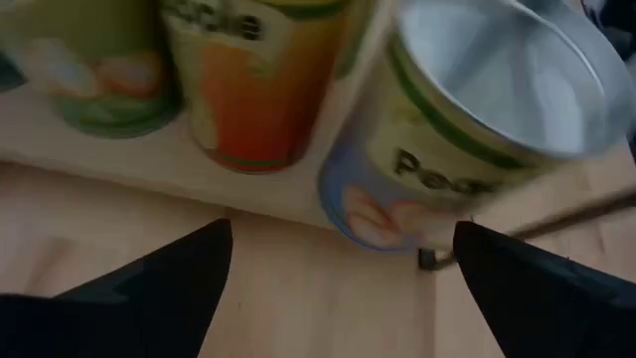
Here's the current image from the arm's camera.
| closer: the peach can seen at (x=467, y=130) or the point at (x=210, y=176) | the peach can seen at (x=467, y=130) |
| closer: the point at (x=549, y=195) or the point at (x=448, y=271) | the point at (x=448, y=271) |
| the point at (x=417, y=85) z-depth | 8.1 cm |
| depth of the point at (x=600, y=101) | 9.2 cm |
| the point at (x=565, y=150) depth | 8.2 cm |
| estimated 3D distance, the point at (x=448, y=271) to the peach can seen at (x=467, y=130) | 15.8 cm |
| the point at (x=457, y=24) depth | 9.4 cm |
